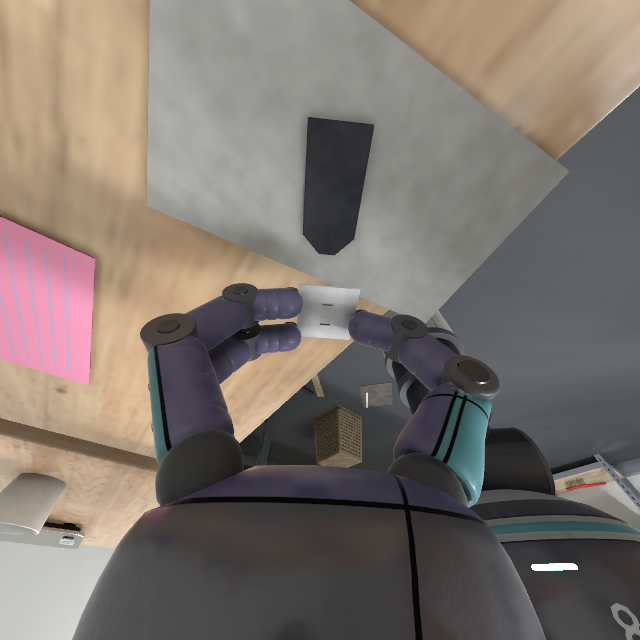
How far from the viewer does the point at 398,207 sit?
10.7cm

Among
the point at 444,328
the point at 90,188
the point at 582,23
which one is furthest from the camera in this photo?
the point at 444,328

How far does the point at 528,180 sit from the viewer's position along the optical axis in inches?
3.93

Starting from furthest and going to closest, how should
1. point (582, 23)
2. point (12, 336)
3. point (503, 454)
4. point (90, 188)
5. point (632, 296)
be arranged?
point (632, 296) → point (503, 454) → point (12, 336) → point (90, 188) → point (582, 23)

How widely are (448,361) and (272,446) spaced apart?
226.8 centimetres

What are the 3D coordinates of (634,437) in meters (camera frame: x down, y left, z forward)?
(0.915, -2.448, 1.838)

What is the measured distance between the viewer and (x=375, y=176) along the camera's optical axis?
0.10 metres

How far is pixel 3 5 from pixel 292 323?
0.14 metres

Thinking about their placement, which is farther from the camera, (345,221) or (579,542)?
(579,542)

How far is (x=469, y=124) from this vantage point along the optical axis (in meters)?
0.09

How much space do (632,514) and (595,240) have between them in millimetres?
2644

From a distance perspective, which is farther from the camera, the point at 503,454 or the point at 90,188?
the point at 503,454

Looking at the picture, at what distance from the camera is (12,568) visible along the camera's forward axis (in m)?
1.15

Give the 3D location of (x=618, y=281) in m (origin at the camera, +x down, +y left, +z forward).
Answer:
(-0.168, -1.302, 1.030)

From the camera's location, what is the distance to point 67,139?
0.312ft

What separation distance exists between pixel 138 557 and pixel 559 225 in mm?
1324

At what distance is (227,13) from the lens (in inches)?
2.91

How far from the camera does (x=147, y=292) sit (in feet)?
0.46

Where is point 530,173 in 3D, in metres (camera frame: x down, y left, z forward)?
(-0.061, -0.088, 0.098)

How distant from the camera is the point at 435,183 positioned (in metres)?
0.10

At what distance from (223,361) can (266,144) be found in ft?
0.28

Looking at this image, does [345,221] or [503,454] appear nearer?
[345,221]

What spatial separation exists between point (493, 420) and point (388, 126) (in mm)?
2199
